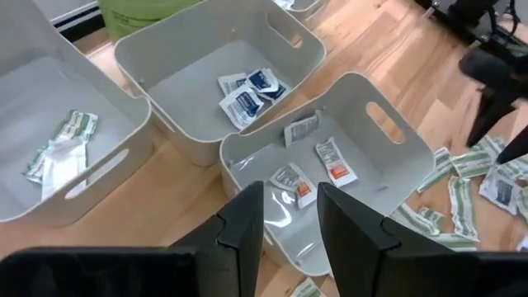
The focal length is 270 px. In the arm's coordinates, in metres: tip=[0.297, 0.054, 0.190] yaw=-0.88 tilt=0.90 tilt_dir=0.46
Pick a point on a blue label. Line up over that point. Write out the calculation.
Blue label: pixel (244, 99)
Going straight down, the gripper lands at: (225, 259)
Gap right in the image ≈ 0.006 m
Gap up in the image ≈ 0.181 m
Image right, in the arm's axes = (cos(yaw), sin(yaw)) = (cos(-0.88), sin(-0.88)) = (0.637, -0.771)
Image up, in the arm's axes = (-sin(yaw), cos(yaw)) = (0.771, 0.637)
Move = gap right × image right + gap up × image up = 0.006 × (0.637, -0.771) + 0.181 × (0.771, 0.637) = (0.143, 0.111) m
Target = tip + move = (0.297, 0.054) + (0.143, 0.111) = (0.440, 0.165) m
Length of the move = √(0.143² + 0.111²) = 0.181 m
Lined up before the move (within 0.02 m)? 0.181 ≥ 0.02, so no
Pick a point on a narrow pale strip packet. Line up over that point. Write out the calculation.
Narrow pale strip packet: pixel (459, 184)
Going straight down, the gripper lands at: (225, 259)
Gap right in the image ≈ 0.313 m
Gap up in the image ≈ 0.105 m
Image right, in the arm's axes = (cos(yaw), sin(yaw)) = (cos(-0.88), sin(-0.88)) = (0.637, -0.771)
Image up, in the arm's axes = (-sin(yaw), cos(yaw)) = (0.771, 0.637)
Move = gap right × image right + gap up × image up = 0.313 × (0.637, -0.771) + 0.105 × (0.771, 0.637) = (0.280, -0.174) m
Target = tip + move = (0.297, 0.054) + (0.280, -0.174) = (0.577, -0.120) m
Length of the move = √(0.280² + (-0.174)²) = 0.330 m
Lined up before the move (within 0.02 m)? 0.330 ≥ 0.02, so no
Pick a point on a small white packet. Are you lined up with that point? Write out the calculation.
Small white packet: pixel (341, 174)
Going straight down, the gripper lands at: (225, 259)
Gap right in the image ≈ 0.132 m
Gap up in the image ≈ 0.100 m
Image right, in the arm's axes = (cos(yaw), sin(yaw)) = (cos(-0.88), sin(-0.88)) = (0.637, -0.771)
Image up, in the arm's axes = (-sin(yaw), cos(yaw)) = (0.771, 0.637)
Move = gap right × image right + gap up × image up = 0.132 × (0.637, -0.771) + 0.100 × (0.771, 0.637) = (0.161, -0.038) m
Target = tip + move = (0.297, 0.054) + (0.161, -0.038) = (0.458, 0.016) m
Length of the move = √(0.161² + (-0.038)²) = 0.165 m
Lined up (within 0.02 m)? 0.165 ≥ 0.02, so no
